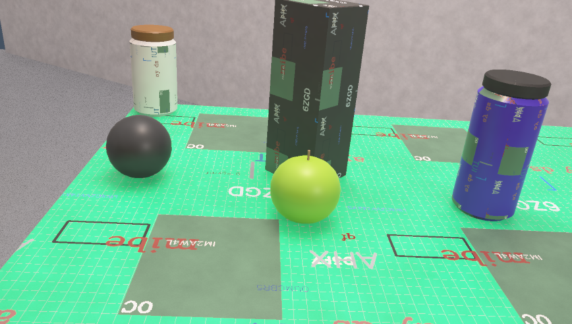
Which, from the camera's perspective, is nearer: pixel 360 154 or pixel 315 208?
pixel 315 208

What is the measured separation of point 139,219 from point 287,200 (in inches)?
5.90

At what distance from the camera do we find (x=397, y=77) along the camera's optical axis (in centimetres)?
283.5

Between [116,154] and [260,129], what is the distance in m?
0.257

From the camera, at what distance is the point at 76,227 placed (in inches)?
17.92

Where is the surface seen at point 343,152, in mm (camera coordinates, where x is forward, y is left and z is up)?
(579, -70, 11)

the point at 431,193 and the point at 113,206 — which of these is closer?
the point at 113,206

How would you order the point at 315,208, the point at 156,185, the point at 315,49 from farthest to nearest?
the point at 156,185 → the point at 315,49 → the point at 315,208

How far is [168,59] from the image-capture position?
0.715 meters

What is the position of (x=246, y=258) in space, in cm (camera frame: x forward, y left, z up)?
(43.0, 3.5, -8.7)

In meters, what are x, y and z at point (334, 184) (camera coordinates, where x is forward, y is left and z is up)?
(0.468, -0.048, -0.022)

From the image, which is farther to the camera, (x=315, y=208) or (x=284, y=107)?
(x=284, y=107)

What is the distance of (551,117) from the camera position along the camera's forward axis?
2.495 m

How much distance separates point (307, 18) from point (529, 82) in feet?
0.747

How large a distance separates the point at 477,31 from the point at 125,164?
2.443 metres

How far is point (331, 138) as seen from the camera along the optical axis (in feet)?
1.801

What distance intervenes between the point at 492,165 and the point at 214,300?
0.311 meters

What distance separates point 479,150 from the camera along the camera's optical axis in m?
0.497

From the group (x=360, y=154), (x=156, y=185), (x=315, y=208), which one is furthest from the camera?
(x=360, y=154)

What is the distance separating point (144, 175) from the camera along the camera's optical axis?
53.6 cm

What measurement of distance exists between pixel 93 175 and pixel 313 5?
31.3cm

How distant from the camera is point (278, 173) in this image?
0.473 meters

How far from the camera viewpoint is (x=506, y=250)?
1.549 feet
